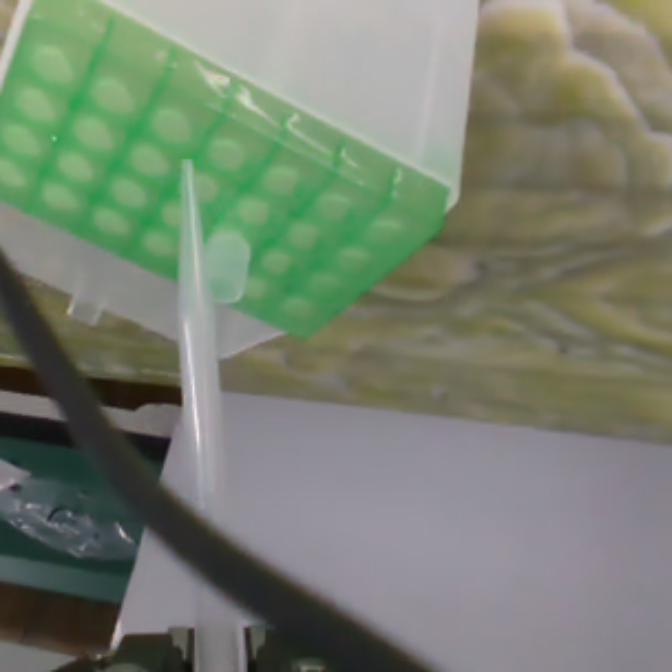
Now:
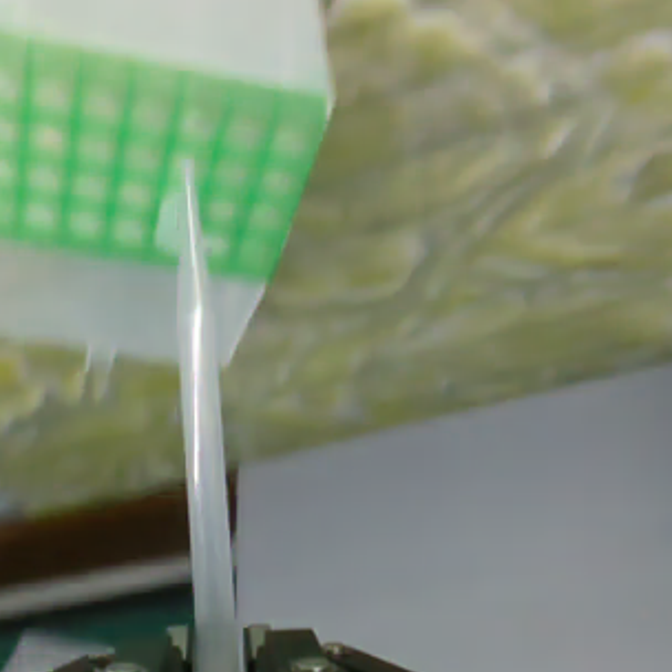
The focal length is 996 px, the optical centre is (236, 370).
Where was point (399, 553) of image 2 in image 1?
[327, 511]
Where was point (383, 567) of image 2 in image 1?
[308, 519]
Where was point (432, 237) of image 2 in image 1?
[488, 266]
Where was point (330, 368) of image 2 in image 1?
[326, 341]
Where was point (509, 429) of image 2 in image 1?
[479, 424]
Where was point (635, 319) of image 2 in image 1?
[657, 402]
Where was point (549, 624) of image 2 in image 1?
[448, 634]
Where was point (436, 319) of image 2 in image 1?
[456, 336]
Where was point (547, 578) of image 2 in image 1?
[462, 587]
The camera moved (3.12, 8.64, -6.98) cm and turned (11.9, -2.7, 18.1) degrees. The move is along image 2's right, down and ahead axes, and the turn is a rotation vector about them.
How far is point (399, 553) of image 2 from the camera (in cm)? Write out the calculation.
In image 1: (327, 511)
Lens distortion: small
With the camera's turn undone = (327, 511) rotated by (-11.9, 2.7, -18.1) degrees = (455, 684)
Parallax in y = 684 - 553 = 131 px
Pixels from centre = 684 - 370 = 314 px
Depth = (focal length * move down - pixels from centre * move ahead) / parallax = (996 * 8.64 - 314 * (-6.98)) / 131 = (8605.44 - (-2191.72)) / 131 = 10797.16 / 131 = 82.4 cm
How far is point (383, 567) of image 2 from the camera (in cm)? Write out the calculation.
In image 1: (308, 519)
Lens distortion: small
With the camera's turn undone = (308, 519) rotated by (-11.9, 2.7, -18.1) degrees = (439, 699)
Parallax in y = 699 - 567 = 132 px
Pixels from centre = 699 - 370 = 329 px
Depth = (focal length * move down - pixels from centre * move ahead) / parallax = (996 * 8.64 - 329 * (-6.98)) / 132 = (8605.44 - (-2296.42)) / 132 = 10901.86 / 132 = 82.6 cm
